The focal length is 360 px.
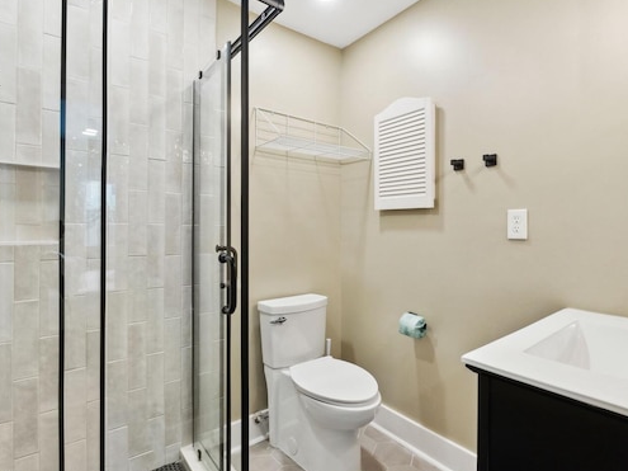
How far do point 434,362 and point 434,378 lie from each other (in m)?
0.09

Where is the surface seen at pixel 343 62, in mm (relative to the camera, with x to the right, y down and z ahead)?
(209, -1197, 2444)

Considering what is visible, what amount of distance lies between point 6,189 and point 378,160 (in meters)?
1.72

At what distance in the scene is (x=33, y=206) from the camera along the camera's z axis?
1439mm

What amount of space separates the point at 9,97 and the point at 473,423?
239cm

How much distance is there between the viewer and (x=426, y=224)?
74.8 inches

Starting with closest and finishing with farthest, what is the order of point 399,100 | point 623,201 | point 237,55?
1. point 623,201
2. point 237,55
3. point 399,100

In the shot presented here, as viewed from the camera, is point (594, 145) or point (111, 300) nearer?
point (594, 145)

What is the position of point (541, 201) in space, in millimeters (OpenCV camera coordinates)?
(957, -144, 1432)

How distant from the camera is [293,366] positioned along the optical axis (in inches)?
76.5

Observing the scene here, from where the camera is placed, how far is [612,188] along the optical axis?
4.06 feet

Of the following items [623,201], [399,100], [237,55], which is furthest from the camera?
[399,100]

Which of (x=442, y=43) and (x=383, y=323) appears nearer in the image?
(x=442, y=43)

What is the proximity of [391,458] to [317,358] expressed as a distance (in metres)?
0.64

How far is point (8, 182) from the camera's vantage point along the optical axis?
1.41 m

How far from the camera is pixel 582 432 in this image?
686 mm

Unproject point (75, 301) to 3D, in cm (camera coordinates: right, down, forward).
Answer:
(-83, 23, 130)

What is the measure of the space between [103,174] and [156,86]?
0.69 m

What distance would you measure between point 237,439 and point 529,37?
2372 millimetres

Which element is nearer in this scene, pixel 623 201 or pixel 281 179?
pixel 623 201

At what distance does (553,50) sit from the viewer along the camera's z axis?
1.39m

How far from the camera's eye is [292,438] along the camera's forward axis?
6.13 ft

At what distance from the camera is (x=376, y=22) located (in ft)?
6.95
